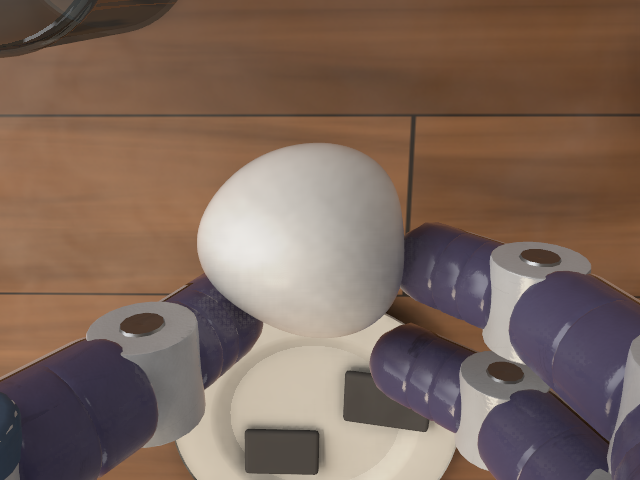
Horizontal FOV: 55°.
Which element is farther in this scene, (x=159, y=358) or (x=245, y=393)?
(x=245, y=393)

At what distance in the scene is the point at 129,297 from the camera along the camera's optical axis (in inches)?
13.52

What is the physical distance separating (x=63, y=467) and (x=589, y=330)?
7.5cm

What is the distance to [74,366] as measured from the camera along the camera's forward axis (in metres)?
0.092

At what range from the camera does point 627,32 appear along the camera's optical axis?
0.285m

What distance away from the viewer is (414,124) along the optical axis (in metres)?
0.303

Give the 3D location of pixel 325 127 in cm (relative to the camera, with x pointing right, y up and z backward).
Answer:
(0.3, 5.6, -30.5)

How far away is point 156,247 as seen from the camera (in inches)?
13.05

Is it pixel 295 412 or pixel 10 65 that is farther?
pixel 295 412

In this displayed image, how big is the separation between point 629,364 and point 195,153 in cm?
26.4

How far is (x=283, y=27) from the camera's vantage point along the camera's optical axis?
287 mm

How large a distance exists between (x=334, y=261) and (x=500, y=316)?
0.098 feet

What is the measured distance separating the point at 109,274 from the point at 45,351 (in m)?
0.067

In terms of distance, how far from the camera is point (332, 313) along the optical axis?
0.338 feet

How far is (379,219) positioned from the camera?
0.103 m

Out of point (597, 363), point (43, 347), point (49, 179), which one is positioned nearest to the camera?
point (597, 363)

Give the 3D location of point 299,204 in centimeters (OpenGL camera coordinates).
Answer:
(-0.3, 0.6, -9.9)

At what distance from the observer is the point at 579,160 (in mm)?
308

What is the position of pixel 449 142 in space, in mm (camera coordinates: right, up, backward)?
(65, 49, -306)

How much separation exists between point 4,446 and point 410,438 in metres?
0.316

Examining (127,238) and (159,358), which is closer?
(159,358)

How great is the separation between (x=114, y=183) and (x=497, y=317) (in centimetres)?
25.9

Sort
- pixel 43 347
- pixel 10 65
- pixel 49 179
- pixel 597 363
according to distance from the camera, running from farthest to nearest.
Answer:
1. pixel 43 347
2. pixel 49 179
3. pixel 10 65
4. pixel 597 363
